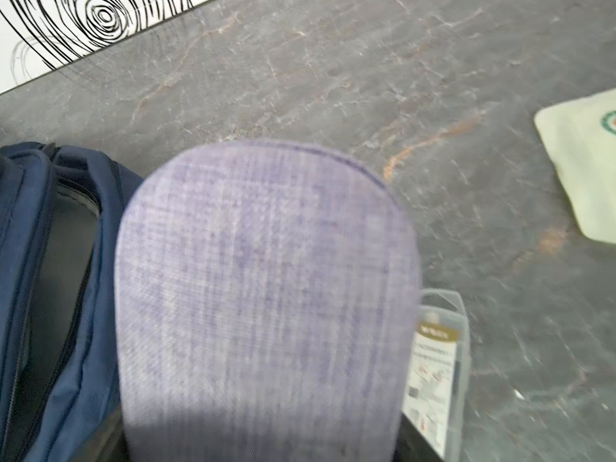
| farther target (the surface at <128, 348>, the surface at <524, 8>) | The surface at <524, 8> |
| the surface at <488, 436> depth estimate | 21 cm |
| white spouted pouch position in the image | White spouted pouch not visible |
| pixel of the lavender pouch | <268, 290> |
